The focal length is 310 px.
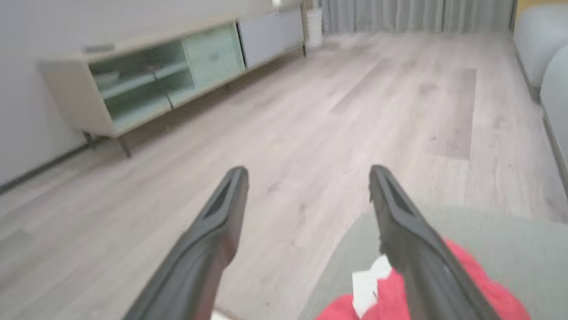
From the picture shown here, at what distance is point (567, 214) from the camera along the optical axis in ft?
2.764

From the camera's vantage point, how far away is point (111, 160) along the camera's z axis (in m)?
1.627

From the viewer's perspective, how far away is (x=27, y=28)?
4.707ft

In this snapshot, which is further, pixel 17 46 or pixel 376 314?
pixel 17 46

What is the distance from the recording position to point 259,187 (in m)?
1.222

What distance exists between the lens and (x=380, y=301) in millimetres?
273

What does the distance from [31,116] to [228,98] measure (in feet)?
3.589

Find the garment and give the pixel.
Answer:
(503, 311)

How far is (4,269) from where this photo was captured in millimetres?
1053

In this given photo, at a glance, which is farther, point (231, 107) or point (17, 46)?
point (231, 107)

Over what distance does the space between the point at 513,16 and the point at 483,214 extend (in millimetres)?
3436

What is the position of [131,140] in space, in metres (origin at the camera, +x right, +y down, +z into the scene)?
(-0.869, -0.112, 1.799)

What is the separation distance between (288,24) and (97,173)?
1857 mm

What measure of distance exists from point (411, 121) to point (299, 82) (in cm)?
100.5

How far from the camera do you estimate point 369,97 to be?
182.9cm

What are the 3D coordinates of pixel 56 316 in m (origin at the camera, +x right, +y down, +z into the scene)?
(-0.618, 0.426, 0.861)

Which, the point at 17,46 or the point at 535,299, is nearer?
the point at 535,299

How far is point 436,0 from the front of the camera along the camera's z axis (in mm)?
3075
